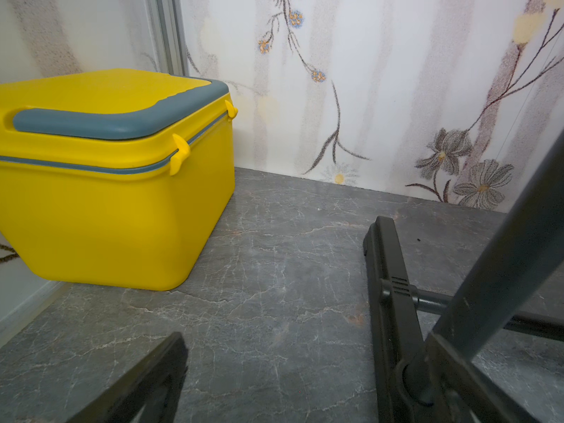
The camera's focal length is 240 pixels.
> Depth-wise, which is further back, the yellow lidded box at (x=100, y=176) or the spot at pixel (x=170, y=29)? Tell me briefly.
The spot at pixel (x=170, y=29) is further.
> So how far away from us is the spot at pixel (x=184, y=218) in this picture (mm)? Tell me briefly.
About 226 millimetres.
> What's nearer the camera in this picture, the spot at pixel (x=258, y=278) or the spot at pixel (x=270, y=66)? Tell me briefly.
Going with the spot at pixel (x=258, y=278).
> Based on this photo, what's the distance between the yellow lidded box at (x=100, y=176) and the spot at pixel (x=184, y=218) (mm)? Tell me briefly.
Roughly 70 millimetres.
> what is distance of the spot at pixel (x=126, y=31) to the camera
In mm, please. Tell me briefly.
Roughly 371 millimetres from the viewpoint.
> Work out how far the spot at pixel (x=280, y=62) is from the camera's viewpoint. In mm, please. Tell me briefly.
Around 400 millimetres.
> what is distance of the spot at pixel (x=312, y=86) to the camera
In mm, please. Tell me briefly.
Looks like 409 millimetres.
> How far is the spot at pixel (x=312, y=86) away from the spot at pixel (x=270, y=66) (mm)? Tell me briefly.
77 millimetres
